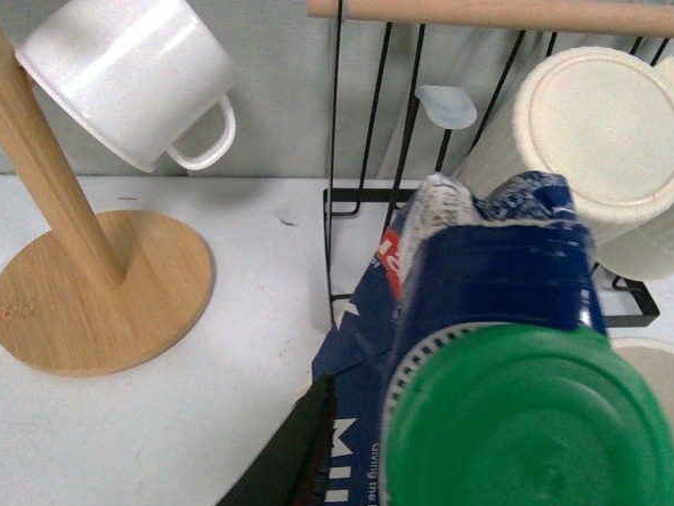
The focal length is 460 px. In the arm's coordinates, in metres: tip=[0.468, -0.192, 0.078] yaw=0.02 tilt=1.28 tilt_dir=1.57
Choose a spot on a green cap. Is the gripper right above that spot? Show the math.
Green cap: at (532, 447)
Going straight down, the gripper lands at: (400, 377)
Gap right in the image ≈ 0.007 m
Gap up in the image ≈ -0.032 m
Image right, in the arm's axes = (cos(yaw), sin(yaw)) = (cos(0.02), sin(0.02)) = (1.000, 0.020)
Image up, in the arm's axes = (-sin(yaw), cos(yaw)) = (-0.020, 1.000)
Move = gap right * image right + gap up * image up = 0.007 * (1.000, 0.020) + (-0.032) * (-0.020, 1.000) = (0.008, -0.032) m
Goal = tip + move = (0.468, -0.192) + (0.008, -0.032) = (0.476, -0.224) m
Distance to move = sqrt(0.008^2 + (-0.032)^2) = 0.033 m
Lined up (within 0.02 m)? 0.033 >= 0.02, so no
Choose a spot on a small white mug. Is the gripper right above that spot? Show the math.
Small white mug: at (127, 69)
Going straight down, the gripper lands at: (400, 377)
Gap right in the image ≈ -0.103 m
Gap up in the image ≈ 0.128 m
Image right, in the arm's axes = (cos(yaw), sin(yaw)) = (cos(0.02), sin(0.02)) = (1.000, 0.020)
Image up, in the arm's axes = (-sin(yaw), cos(yaw)) = (-0.020, 1.000)
Move = gap right * image right + gap up * image up = -0.103 * (1.000, 0.020) + 0.128 * (-0.020, 1.000) = (-0.106, 0.126) m
Goal = tip + move = (0.468, -0.192) + (-0.106, 0.126) = (0.362, -0.066) m
Distance to move = sqrt((-0.106)^2 + 0.126^2) = 0.165 m
Lined up (within 0.02 m)? 0.165 >= 0.02, so no
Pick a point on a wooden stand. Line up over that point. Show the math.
Wooden stand: at (99, 287)
Going straight down, the gripper lands at: (400, 377)
Gap right in the image ≈ -0.149 m
Gap up in the image ≈ 0.124 m
Image right, in the arm's axes = (cos(yaw), sin(yaw)) = (cos(0.02), sin(0.02)) = (1.000, 0.020)
Image up, in the arm's axes = (-sin(yaw), cos(yaw)) = (-0.020, 1.000)
Move = gap right * image right + gap up * image up = -0.149 * (1.000, 0.020) + 0.124 * (-0.020, 1.000) = (-0.151, 0.121) m
Goal = tip + move = (0.468, -0.192) + (-0.151, 0.121) = (0.317, -0.071) m
Distance to move = sqrt((-0.151)^2 + 0.121^2) = 0.193 m
Lined up before the move (within 0.02 m)? 0.193 >= 0.02, so no
